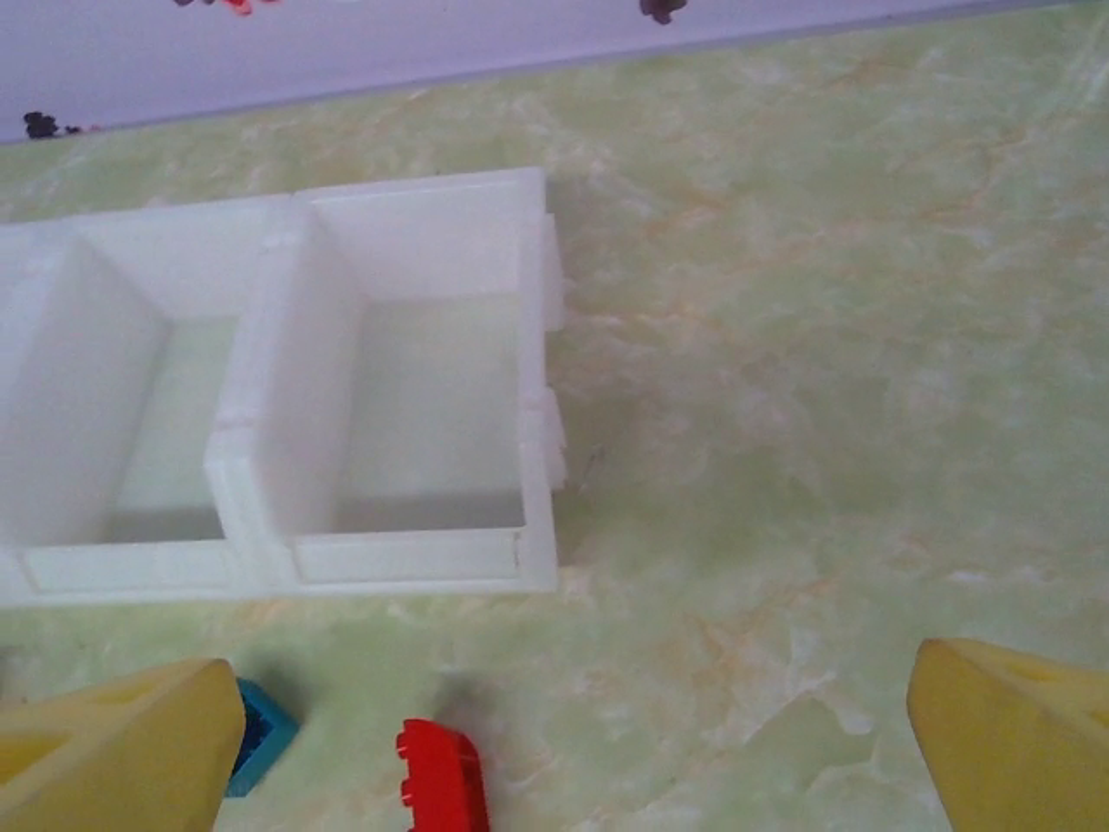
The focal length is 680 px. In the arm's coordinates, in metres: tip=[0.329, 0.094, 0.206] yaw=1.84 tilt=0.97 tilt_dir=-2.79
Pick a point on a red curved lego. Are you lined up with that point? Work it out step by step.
Red curved lego: at (441, 789)
Going straight down, the gripper lands at: (639, 762)
Offset right in the image ≈ -0.068 m
Offset up in the image ≈ -0.008 m
Image right, in the arm's axes = (cos(yaw), sin(yaw)) = (cos(1.84), sin(1.84)) = (-0.266, 0.964)
Image up, in the arm's axes = (-sin(yaw), cos(yaw)) = (-0.964, -0.266)
Move = offset right × image right + offset up × image up = -0.068 × (-0.266, 0.964) + (-0.008) × (-0.964, -0.266) = (0.026, -0.063) m
New position = tip + move = (0.329, 0.094) + (0.026, -0.063) = (0.355, 0.031) m
Distance to move = √(0.026² + (-0.063)²) = 0.068 m
Lined up (within 0.02 m)? 0.068 ≥ 0.02, so no
